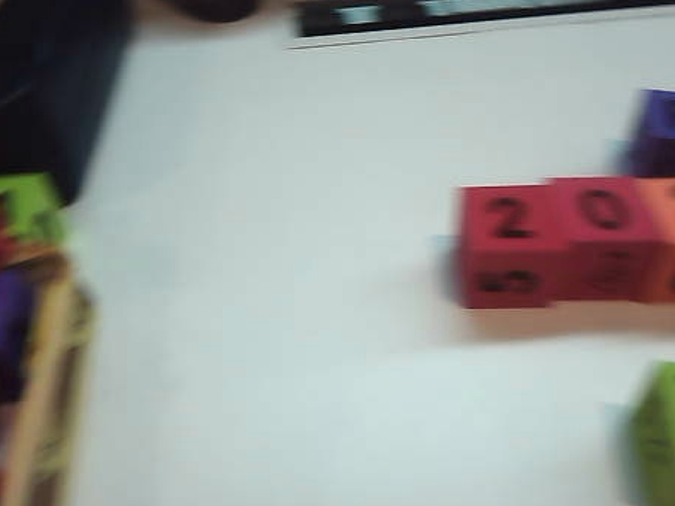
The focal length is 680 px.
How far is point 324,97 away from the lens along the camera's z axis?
0.537 m

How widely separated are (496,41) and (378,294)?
29.5cm

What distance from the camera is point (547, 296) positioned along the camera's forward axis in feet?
1.268

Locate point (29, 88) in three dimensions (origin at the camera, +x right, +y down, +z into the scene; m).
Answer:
(-0.180, -0.096, 0.400)

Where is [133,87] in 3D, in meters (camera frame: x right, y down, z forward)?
(-0.164, -0.133, 0.553)

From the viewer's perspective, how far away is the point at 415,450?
13.14 inches

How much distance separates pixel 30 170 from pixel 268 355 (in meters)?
0.190

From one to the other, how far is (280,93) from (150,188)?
13.8cm

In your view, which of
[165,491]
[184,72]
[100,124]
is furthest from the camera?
[184,72]

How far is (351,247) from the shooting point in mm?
430

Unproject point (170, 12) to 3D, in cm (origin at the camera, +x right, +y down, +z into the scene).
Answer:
(-15.2, -21.9, 63.1)

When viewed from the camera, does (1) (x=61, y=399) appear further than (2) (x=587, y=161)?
No

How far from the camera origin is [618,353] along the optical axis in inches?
14.60

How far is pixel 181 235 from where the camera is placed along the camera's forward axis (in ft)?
1.445

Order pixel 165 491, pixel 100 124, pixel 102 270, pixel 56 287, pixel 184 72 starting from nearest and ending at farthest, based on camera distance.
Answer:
1. pixel 165 491
2. pixel 56 287
3. pixel 102 270
4. pixel 100 124
5. pixel 184 72

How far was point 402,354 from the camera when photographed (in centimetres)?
37.3

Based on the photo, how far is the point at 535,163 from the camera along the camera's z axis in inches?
18.90

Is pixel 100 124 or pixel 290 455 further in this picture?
pixel 100 124

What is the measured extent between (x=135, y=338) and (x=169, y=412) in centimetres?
5.5

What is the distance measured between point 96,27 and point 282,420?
330mm

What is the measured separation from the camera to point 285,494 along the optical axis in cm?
32.0

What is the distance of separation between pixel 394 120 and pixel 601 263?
20.6 cm

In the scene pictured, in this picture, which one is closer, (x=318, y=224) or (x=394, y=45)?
(x=318, y=224)
